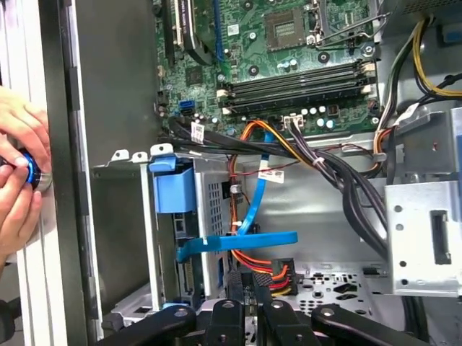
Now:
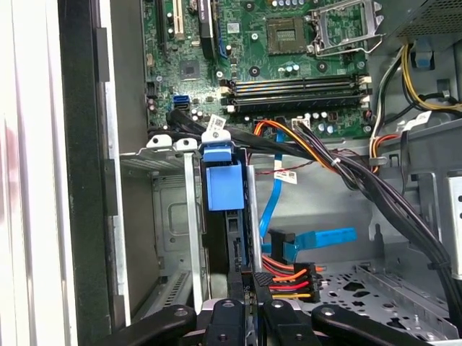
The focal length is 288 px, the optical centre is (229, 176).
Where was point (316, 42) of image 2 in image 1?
[316, 32]
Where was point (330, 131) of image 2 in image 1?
[329, 126]
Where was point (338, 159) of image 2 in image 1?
[322, 158]
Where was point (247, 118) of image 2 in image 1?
[244, 118]
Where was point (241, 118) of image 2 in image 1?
[240, 118]
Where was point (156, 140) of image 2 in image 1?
[118, 154]
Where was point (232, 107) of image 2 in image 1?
[226, 109]
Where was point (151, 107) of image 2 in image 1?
[161, 114]
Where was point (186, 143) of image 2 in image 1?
[140, 156]
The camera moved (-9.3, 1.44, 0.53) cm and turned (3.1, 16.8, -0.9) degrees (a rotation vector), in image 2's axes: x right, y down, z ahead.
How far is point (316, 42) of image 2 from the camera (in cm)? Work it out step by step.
In image 1: (316, 32)
Lens distortion: small
Corrected for the turn = (316, 32) rotated by (-3.1, -16.8, 0.9) degrees = (230, 57)
Disparity in x = 230 - 316 = -86 px
Pixels from centre = 230 - 229 = 1 px
Depth = (focal length * move right - pixels from centre * move ahead) / disparity = (288 * (-9.3) - 1 * 0.53) / (-86) = (-2678.4 - 0.53) / (-86) = -2678.93 / (-86) = 31.2 cm
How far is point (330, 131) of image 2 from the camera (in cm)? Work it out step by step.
In image 1: (329, 126)
Lens distortion: small
Corrected for the turn = (329, 126) rotated by (-3.1, -16.8, 0.9) degrees = (241, 145)
Disparity in x = 241 - 330 = -89 px
Pixels from centre = 241 - 229 = 12 px
Depth = (focal length * move right - pixels from centre * move ahead) / disparity = (288 * (-9.3) - 12 * 0.53) / (-89) = (-2678.4 - 6.36) / (-89) = -2684.76 / (-89) = 30.2 cm
